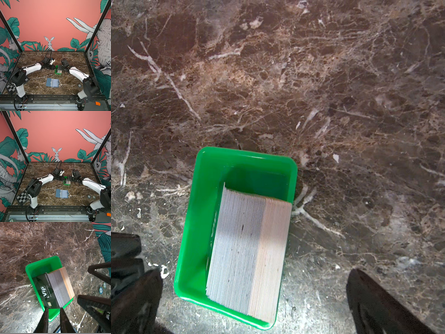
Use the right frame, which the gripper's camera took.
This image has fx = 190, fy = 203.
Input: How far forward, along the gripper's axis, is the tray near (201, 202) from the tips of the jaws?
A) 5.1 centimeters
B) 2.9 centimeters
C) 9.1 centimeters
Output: C
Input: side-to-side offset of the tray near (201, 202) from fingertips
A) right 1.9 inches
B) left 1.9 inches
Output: B
